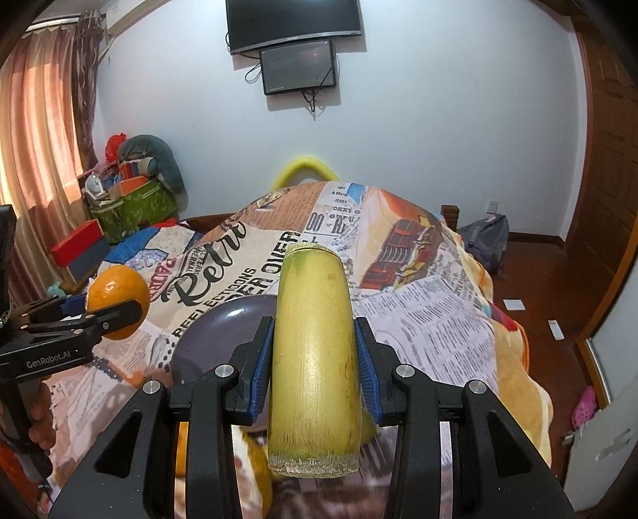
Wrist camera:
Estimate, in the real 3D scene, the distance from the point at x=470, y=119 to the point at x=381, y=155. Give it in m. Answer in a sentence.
The real-world distance between the point at x=470, y=119 and the point at x=381, y=155 is approximately 0.622 m.
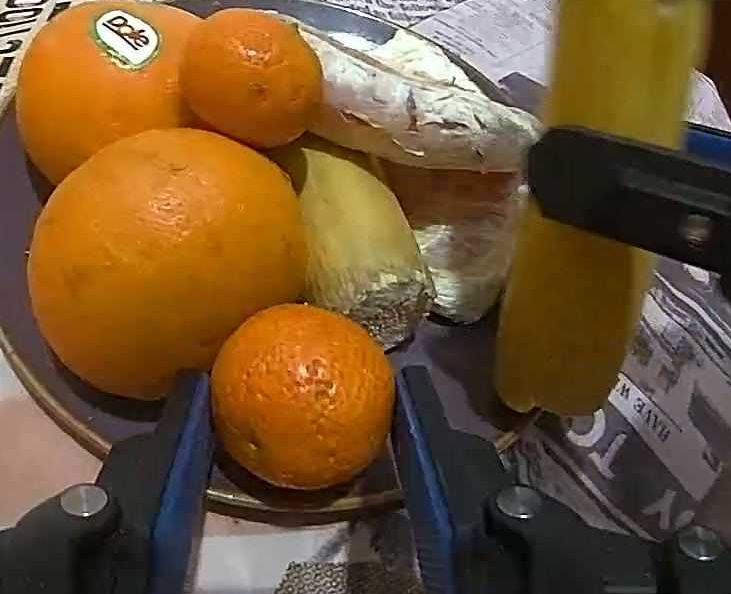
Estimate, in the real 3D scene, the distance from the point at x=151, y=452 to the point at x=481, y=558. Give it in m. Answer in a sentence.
The real-world distance between the point at x=151, y=452 and the point at x=481, y=558 is approximately 0.052 m.
